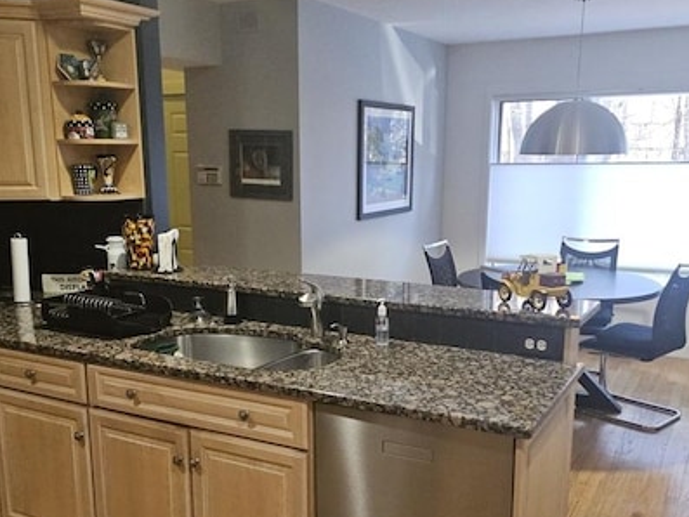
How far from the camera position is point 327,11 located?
4.80m

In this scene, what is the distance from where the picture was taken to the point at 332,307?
276cm

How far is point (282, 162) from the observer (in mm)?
4675

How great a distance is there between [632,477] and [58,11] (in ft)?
11.2

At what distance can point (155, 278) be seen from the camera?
3.19 meters

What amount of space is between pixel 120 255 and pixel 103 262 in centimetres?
49

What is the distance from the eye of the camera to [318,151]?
15.8ft

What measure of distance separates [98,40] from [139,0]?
28 centimetres

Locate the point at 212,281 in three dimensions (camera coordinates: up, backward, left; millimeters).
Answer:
(-100, -3048, 546)

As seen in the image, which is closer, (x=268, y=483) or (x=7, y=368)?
(x=268, y=483)

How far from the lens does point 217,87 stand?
4897 mm

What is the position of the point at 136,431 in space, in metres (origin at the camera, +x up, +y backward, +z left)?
(-0.59, -2.46, 0.71)

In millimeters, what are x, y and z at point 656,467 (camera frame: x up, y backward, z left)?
(-1066, -3658, -1592)

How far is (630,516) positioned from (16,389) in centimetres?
261

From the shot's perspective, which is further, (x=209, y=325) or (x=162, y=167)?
(x=162, y=167)

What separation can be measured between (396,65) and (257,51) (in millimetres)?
1418

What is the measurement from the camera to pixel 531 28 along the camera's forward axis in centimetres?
571

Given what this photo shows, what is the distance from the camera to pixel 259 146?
473 cm

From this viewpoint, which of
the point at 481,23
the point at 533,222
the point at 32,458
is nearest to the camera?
the point at 32,458

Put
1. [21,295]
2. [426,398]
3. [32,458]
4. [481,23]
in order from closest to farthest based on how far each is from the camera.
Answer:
[426,398]
[32,458]
[21,295]
[481,23]

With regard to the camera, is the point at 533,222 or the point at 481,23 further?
the point at 533,222

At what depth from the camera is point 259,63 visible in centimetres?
470

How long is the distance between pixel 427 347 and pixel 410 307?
16cm
